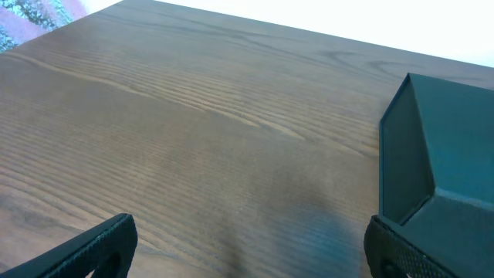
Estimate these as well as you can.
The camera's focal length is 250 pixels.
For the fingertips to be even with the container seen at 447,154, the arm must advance 4 inches.
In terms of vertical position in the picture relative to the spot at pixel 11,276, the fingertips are further up.
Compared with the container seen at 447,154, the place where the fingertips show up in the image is lower.
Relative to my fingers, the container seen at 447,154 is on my right.
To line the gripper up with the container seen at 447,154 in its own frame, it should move 6 inches right and 1 inch down.
